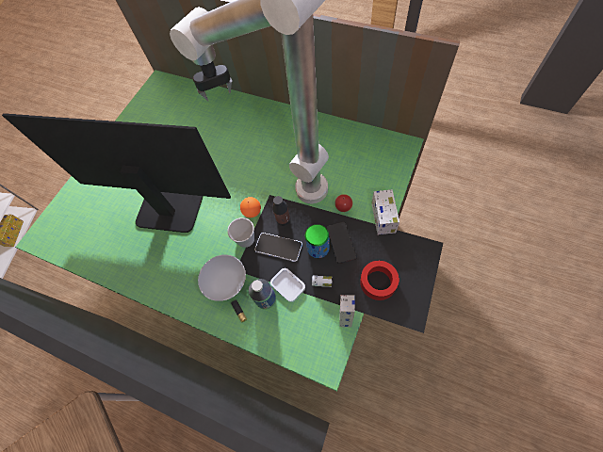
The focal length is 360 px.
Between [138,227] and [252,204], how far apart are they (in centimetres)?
42.9

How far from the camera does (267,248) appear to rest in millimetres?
1223

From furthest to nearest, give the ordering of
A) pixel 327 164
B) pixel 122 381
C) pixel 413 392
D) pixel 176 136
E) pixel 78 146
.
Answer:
1. pixel 413 392
2. pixel 327 164
3. pixel 78 146
4. pixel 176 136
5. pixel 122 381

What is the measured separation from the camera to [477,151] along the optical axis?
7.321ft

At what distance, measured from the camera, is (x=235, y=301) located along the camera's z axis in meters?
1.14

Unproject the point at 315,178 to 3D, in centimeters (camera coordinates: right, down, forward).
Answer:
(4.5, -15.6, 119.7)

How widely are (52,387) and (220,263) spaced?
135.2cm

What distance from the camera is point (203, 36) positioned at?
0.89 meters

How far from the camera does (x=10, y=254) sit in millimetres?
2166

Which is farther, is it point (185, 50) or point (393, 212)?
point (393, 212)

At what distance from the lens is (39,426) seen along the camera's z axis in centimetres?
132.2

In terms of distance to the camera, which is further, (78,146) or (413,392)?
(413,392)

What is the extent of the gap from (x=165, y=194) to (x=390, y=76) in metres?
0.89

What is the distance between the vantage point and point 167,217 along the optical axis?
1.31 m

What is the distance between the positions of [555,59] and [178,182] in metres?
2.17

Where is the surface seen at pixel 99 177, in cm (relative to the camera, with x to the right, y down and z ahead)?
(-65.5, -15.7, 118.1)

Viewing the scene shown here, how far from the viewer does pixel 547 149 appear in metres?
2.20
